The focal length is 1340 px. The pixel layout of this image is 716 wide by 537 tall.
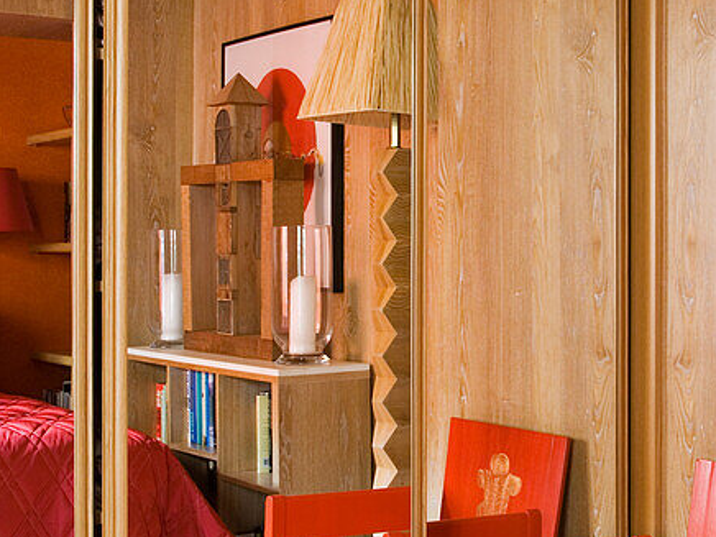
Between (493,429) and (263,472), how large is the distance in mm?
588

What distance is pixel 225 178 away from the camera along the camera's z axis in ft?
7.61

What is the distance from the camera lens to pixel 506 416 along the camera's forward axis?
110 inches

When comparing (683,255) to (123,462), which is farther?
(683,255)

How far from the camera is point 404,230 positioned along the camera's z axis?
2.54 meters

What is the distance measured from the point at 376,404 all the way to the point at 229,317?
0.36m

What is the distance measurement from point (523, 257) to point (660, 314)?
1.17 feet

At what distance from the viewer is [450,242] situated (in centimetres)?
264

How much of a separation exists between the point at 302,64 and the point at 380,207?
0.99 feet

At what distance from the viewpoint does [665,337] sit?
9.51 feet

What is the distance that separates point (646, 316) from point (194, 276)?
3.72ft

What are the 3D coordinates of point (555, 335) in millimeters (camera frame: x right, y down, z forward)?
(431, 147, 2894)

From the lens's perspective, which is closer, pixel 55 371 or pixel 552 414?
pixel 55 371

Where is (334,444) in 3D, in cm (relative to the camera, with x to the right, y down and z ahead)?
(-4, 32, 246)

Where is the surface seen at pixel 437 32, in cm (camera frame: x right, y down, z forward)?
(16, -46, 260)

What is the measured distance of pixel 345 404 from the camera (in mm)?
2471

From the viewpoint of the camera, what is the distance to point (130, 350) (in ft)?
7.28

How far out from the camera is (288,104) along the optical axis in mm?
2396

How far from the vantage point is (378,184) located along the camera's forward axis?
2.50 m

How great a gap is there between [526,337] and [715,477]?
1.61ft

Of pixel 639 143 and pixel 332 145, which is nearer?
pixel 332 145
